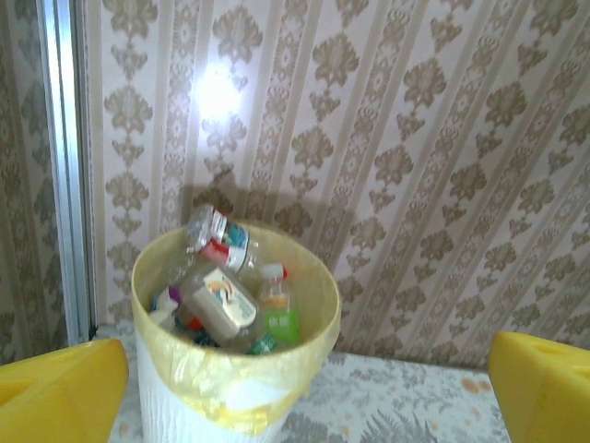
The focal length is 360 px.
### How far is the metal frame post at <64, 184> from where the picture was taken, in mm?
539 mm.

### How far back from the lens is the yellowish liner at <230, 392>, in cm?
35.7 cm.

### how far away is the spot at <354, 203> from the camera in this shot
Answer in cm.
63.2 cm.

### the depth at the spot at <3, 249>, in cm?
44.7 cm.

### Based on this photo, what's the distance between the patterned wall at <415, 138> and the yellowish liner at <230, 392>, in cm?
45.8 cm.

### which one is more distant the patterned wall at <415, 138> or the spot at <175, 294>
The patterned wall at <415, 138>.

